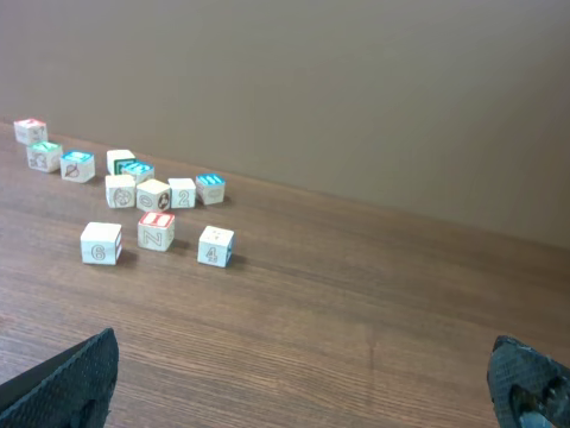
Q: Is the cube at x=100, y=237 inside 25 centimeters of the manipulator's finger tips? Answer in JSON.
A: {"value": false}
